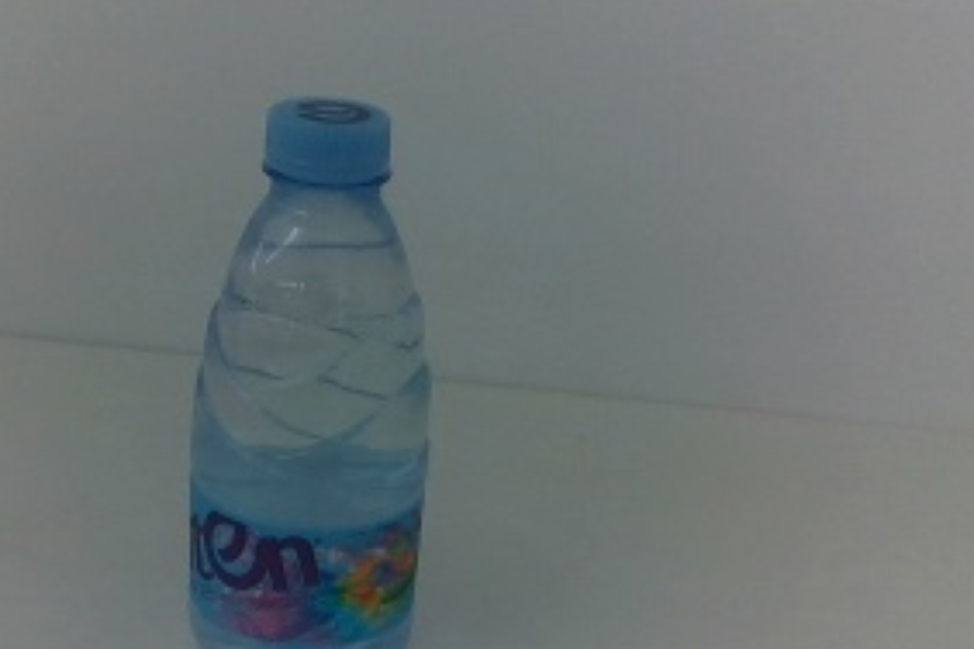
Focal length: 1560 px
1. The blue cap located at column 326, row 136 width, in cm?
3.0 centimeters
